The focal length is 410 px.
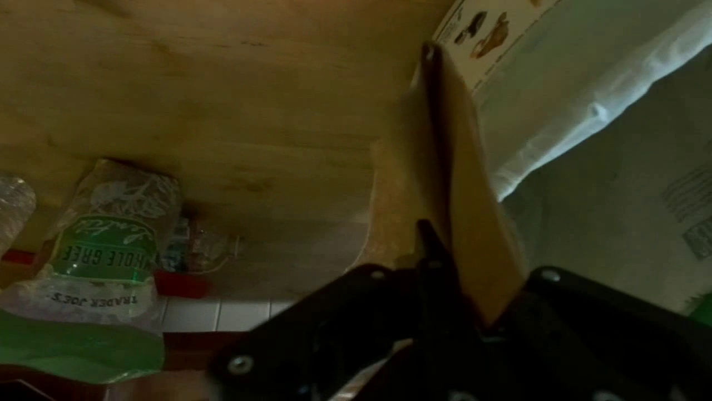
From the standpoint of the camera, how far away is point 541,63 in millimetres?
193

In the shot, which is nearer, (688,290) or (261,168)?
(688,290)

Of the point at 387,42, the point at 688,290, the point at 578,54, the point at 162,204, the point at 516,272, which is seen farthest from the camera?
the point at 162,204

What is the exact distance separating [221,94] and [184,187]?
0.13m

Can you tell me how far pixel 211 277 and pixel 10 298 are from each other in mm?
290

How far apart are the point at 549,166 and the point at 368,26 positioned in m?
0.20

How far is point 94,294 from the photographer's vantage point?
32.2cm

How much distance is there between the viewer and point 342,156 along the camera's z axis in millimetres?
444

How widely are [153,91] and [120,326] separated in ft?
0.67

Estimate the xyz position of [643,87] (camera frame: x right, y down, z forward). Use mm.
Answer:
(112, -45, 162)

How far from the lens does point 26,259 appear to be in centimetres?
50.8

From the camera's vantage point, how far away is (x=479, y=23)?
27.6cm

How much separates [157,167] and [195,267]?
4.93 inches

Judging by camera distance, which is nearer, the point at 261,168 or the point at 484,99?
the point at 484,99

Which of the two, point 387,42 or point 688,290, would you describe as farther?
point 387,42

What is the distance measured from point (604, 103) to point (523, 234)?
0.671 ft

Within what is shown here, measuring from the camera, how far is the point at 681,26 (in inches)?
5.94

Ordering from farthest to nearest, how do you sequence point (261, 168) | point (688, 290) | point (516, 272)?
point (261, 168) > point (688, 290) > point (516, 272)

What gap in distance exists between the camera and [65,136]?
1.292ft

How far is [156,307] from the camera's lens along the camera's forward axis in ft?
1.17

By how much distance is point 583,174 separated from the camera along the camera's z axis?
334mm

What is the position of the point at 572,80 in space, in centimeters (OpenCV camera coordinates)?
(9.1, -5.2, 17.3)

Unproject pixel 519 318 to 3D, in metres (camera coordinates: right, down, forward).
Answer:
(0.037, 0.027, 0.094)
